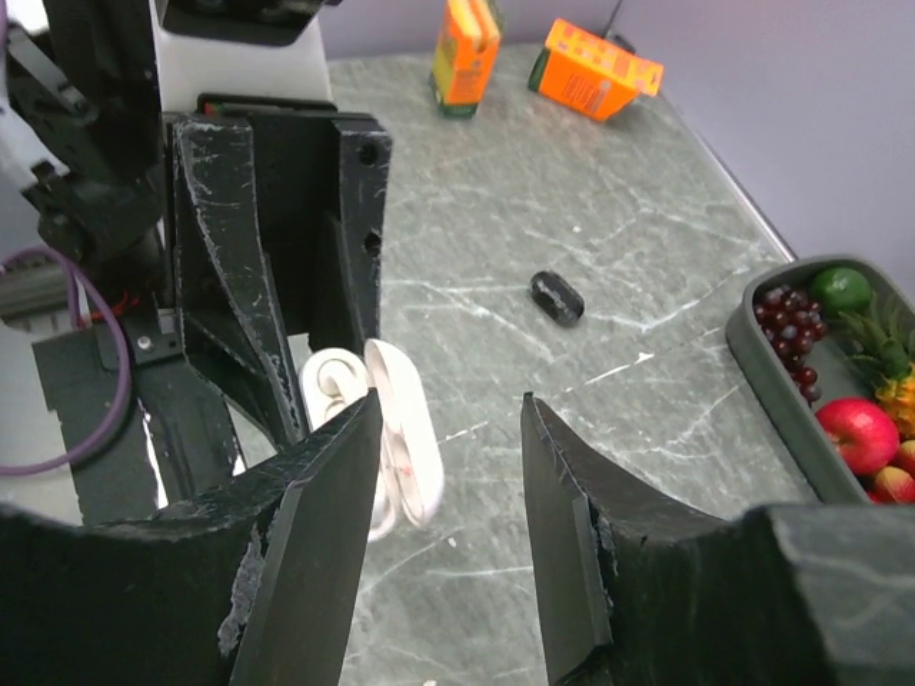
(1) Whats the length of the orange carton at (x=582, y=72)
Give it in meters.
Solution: Approximately 0.136 meters.
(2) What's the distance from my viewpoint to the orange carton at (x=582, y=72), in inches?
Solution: 29.1 inches, roughly.
